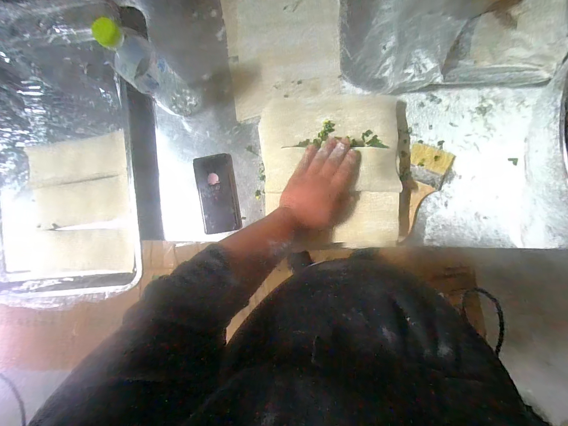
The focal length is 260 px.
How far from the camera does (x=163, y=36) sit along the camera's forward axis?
1.789ft

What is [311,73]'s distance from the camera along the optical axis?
1.845 feet

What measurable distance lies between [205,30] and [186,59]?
77mm

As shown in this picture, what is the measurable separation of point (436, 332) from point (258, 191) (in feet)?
1.299

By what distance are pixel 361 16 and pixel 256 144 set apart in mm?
326

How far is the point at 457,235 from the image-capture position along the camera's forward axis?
53.6 centimetres

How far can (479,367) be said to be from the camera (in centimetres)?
33.1

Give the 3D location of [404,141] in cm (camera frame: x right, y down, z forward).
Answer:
(25.0, -14.8, 54.3)

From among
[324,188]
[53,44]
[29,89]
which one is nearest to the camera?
[324,188]

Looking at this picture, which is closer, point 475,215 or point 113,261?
point 475,215

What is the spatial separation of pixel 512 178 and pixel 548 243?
15.0 cm

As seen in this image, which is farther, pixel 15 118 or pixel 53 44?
pixel 15 118

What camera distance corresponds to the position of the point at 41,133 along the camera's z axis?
0.598 m

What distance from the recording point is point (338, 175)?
1.428 ft

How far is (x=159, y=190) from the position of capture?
56.3cm

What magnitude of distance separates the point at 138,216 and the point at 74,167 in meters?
0.193

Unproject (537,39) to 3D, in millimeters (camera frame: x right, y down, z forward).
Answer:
(484, -332, 501)

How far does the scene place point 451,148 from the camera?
21.08 inches

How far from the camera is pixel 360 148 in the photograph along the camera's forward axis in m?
0.456

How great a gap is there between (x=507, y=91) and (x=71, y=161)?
3.064ft

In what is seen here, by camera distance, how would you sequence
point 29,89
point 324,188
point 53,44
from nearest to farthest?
point 324,188 < point 53,44 < point 29,89

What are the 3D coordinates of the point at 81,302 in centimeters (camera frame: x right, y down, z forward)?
(-42.1, 18.6, 54.6)

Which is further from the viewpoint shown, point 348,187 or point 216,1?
point 216,1
